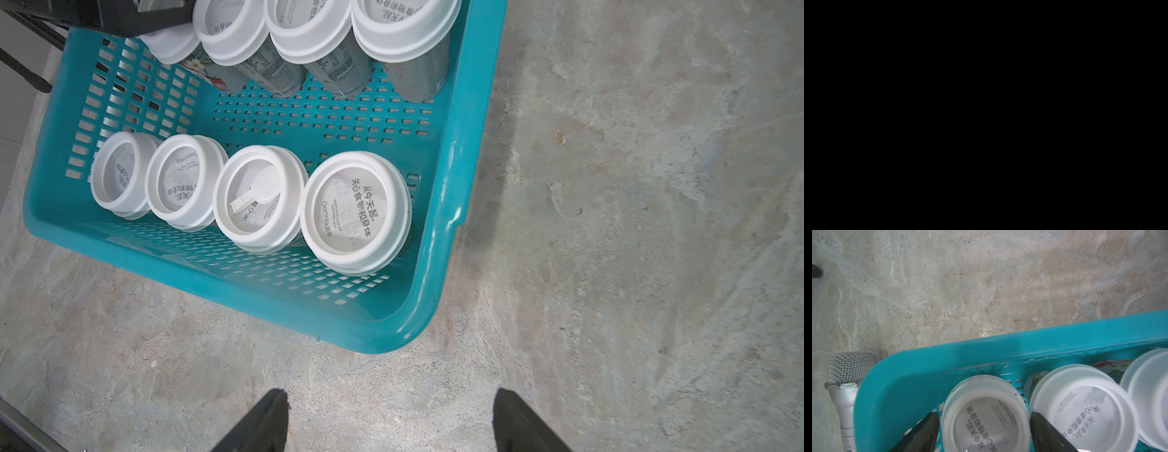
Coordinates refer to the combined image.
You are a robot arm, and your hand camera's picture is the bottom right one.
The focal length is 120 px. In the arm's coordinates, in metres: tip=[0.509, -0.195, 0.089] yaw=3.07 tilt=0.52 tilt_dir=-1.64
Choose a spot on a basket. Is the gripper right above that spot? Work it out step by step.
Basket: at (947, 355)
Going straight down, the gripper lands at: (986, 388)
Gap right in the picture ≈ -0.021 m
Gap up in the picture ≈ 0.045 m
Picture right, in the arm's axes = (cos(yaw), sin(yaw)) = (cos(3.07), sin(3.07)) = (-0.997, 0.072)
Picture up, in the arm's axes = (-sin(yaw), cos(yaw)) = (-0.072, -0.997)
Move = gap right × picture right + gap up × picture up = -0.021 × (-0.997, 0.072) + 0.045 × (-0.072, -0.997) = (0.018, -0.046) m
Target = tip + move = (0.509, -0.195) + (0.018, -0.046) = (0.527, -0.241) m
Length of the move = √(0.018² + (-0.046)²) = 0.049 m
Lined up (within 0.02 m)? 0.049 ≥ 0.02, so no
